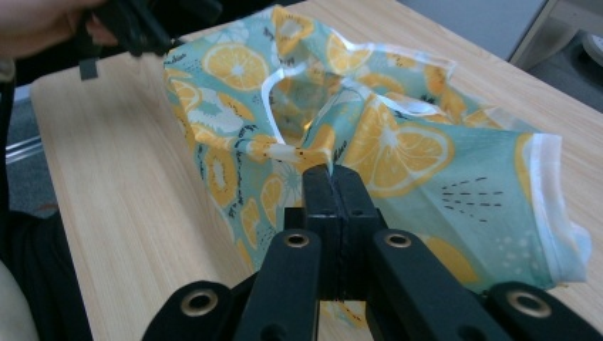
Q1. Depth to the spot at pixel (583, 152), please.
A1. 35.4 centimetres, roughly.

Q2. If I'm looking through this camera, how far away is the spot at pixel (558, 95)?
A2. 41.7 centimetres, roughly.

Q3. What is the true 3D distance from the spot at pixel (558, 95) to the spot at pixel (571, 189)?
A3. Around 17.0 centimetres, point to point.

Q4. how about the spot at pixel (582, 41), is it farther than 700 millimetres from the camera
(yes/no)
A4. Yes.

